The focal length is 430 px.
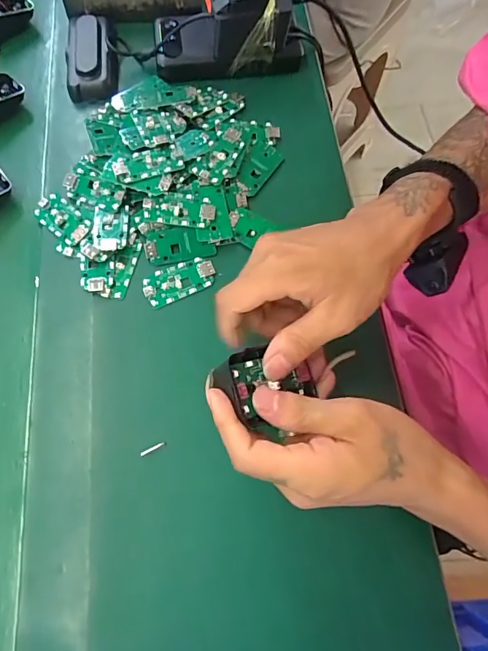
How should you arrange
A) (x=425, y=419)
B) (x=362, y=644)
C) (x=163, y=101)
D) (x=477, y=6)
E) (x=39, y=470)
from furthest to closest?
(x=477, y=6), (x=425, y=419), (x=163, y=101), (x=362, y=644), (x=39, y=470)

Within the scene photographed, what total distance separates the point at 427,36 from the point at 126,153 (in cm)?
153.0

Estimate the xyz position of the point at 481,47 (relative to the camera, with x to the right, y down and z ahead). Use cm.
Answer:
(20.4, -24.8, 38.9)

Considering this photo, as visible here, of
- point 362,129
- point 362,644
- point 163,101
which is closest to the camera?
point 362,644

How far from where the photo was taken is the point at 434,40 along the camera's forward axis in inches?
57.68

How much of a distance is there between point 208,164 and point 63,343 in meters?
0.208

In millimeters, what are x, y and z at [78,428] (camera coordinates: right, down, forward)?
(-134, 80, 331)

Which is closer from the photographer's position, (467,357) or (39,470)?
(39,470)

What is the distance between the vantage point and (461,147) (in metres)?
0.357

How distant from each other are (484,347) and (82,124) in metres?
0.444

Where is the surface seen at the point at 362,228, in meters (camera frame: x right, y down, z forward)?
(0.075, -0.067, 0.293)

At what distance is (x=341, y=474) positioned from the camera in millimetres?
248

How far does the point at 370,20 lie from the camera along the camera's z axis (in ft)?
2.392

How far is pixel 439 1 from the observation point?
1444 millimetres

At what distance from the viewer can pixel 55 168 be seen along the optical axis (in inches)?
15.18

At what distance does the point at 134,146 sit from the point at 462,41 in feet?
5.363

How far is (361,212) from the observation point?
316 millimetres

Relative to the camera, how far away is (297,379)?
296 millimetres

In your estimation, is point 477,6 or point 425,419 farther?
point 477,6

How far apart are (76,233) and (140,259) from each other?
0.208 ft

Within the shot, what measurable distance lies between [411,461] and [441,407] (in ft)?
0.660

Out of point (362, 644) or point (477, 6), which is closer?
point (362, 644)

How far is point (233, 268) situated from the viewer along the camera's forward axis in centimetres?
38.1
